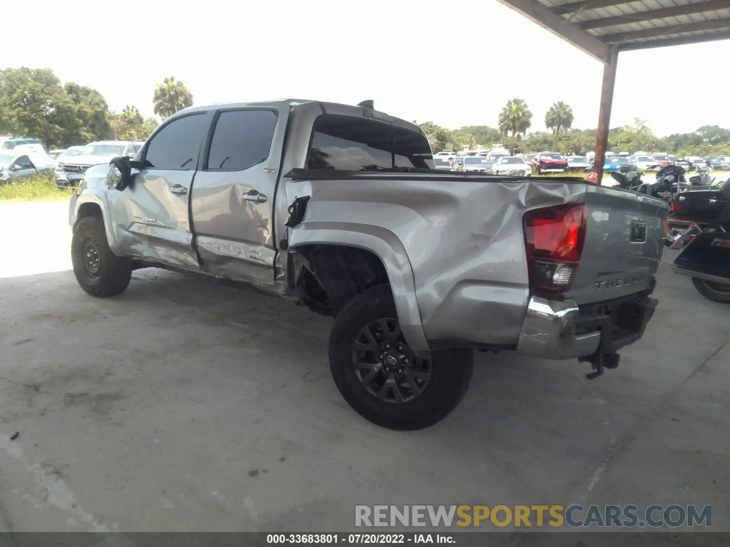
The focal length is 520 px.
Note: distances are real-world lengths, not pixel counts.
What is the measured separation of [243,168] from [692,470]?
132 inches

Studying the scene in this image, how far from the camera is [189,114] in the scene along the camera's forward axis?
4.43 metres

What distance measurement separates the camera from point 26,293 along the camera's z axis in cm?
556

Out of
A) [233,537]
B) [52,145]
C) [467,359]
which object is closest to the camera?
[233,537]

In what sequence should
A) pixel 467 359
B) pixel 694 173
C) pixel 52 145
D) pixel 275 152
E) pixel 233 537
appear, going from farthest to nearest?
pixel 52 145 > pixel 694 173 > pixel 275 152 > pixel 467 359 > pixel 233 537

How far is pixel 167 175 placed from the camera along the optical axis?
4.38 metres

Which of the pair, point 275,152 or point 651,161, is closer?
point 275,152

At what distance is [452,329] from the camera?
2.58 m

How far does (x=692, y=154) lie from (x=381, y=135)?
77.0 m

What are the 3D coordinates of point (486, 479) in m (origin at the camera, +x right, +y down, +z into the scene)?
(0.62, 1.05, 2.62)

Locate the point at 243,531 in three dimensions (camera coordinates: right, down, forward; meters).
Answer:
(-0.52, 1.11, 2.22)

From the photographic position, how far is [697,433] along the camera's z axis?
308 centimetres

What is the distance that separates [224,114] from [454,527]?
133 inches

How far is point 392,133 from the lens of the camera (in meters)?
4.22

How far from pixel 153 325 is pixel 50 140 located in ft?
149

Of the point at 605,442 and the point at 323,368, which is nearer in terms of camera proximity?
the point at 605,442

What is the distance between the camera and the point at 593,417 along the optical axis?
3.28 m

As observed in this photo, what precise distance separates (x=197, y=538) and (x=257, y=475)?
0.45 m

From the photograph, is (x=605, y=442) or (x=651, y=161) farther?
(x=651, y=161)

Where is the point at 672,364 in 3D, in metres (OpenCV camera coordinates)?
(2.46, 0.73, 4.12)

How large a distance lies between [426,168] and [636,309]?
7.10 feet

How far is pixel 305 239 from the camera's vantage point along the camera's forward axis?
3.16m

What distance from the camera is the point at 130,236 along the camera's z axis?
15.6 feet
